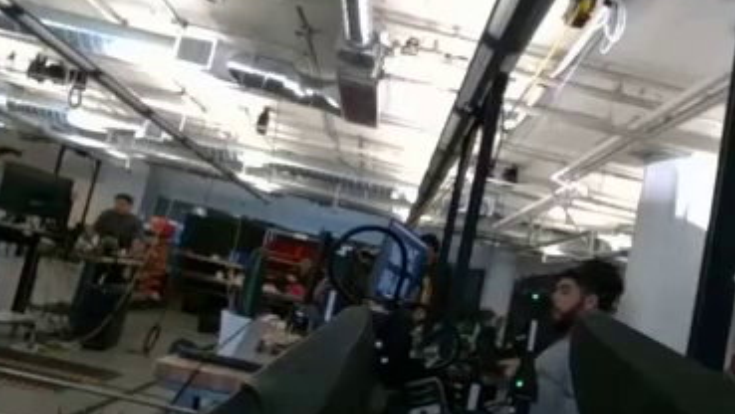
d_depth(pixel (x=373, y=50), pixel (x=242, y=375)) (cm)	186
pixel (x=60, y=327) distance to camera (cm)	477
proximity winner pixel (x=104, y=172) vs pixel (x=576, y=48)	pixel (x=576, y=48)
